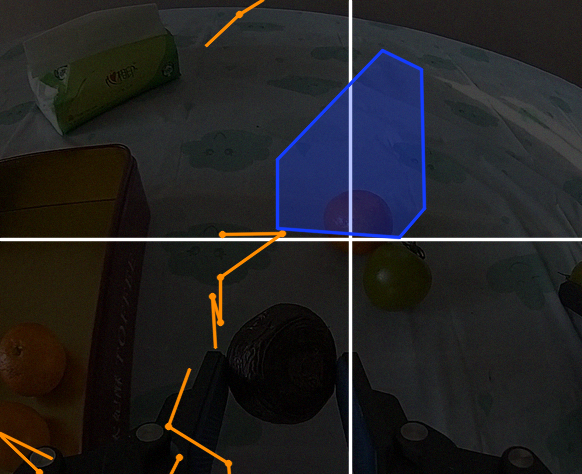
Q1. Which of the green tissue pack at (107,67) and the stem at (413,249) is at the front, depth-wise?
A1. The stem.

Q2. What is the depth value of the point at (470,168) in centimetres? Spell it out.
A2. Twenty-nine centimetres.

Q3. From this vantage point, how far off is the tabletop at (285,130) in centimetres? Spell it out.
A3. Twenty-nine centimetres.

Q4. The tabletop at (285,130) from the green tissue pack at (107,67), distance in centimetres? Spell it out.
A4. Seventeen centimetres.

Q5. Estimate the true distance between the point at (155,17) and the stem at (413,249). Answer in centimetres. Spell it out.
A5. Thirty centimetres.

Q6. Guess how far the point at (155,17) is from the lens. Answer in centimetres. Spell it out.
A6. Twenty-nine centimetres.

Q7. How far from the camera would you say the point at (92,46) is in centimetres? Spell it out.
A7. Twenty-five centimetres.

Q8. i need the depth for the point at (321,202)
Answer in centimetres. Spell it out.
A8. Twenty-five centimetres.

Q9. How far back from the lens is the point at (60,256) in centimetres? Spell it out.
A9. Twenty centimetres.

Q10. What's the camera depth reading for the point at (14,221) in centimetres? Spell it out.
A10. Twenty-one centimetres.

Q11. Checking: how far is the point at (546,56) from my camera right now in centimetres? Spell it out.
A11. Seventy centimetres.

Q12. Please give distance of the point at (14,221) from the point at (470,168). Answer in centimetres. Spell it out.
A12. Thirty-seven centimetres.

